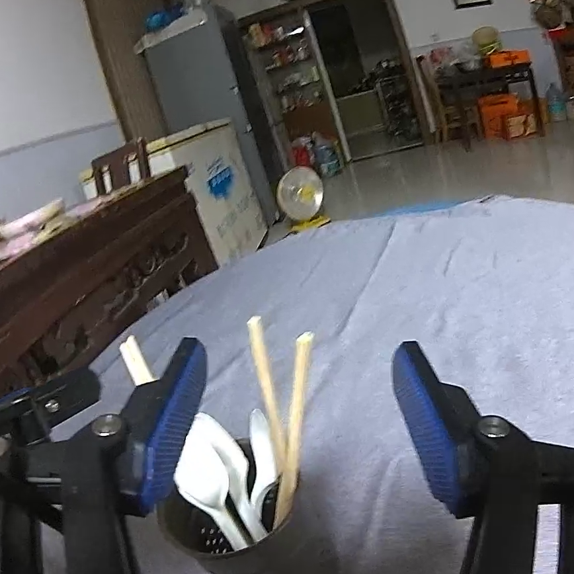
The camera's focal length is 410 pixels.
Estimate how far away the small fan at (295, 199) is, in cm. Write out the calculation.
Physical size ~ 31.8 cm
Edges: (278, 204), (323, 192)
Apparent size = sqrt((323 - 278)**2 + (204 - 192)**2) = 47 px
Distance from the camera = focal length * physical size / apparent size = 410 * 31.8 / 47 = 277.4 cm
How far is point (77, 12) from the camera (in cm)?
204.0
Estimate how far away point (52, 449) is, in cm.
6.8
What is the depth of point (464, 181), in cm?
285.4
